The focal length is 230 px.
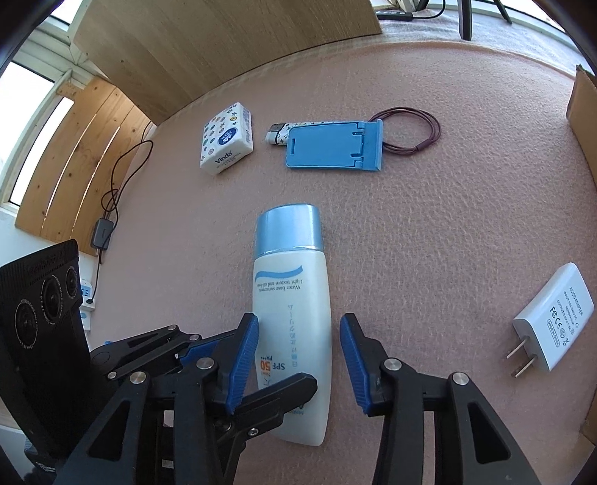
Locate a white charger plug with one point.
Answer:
(555, 322)

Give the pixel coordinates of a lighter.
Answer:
(278, 134)

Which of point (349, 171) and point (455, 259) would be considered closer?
point (455, 259)

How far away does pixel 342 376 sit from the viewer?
0.117 meters

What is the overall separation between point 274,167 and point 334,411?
18.9cm

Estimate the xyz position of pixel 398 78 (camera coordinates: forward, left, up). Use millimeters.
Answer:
(164, -92, 154)

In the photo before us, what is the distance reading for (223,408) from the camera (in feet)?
0.197

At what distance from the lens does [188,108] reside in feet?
1.281

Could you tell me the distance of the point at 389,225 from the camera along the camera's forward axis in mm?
132

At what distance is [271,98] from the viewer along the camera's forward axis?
0.791 ft

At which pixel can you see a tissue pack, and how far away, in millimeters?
(227, 142), 200 millimeters

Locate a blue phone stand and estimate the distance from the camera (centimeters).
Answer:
[333, 150], 15.8 centimeters

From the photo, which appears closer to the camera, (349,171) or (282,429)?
(282,429)

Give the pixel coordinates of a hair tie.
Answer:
(411, 134)

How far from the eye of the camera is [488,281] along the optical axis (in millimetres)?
94

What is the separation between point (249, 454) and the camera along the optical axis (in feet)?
0.394

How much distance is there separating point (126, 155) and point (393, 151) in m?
0.656

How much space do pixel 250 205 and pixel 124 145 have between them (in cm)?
57.2

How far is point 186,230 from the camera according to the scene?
0.232 meters

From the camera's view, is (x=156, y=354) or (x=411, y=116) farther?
(x=411, y=116)

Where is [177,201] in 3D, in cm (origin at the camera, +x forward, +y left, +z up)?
(26.4, 15.2, 5.3)

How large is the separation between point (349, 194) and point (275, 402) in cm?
12.9

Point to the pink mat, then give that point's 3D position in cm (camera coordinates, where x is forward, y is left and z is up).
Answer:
(430, 231), at (11.9, -7.5, 0.7)
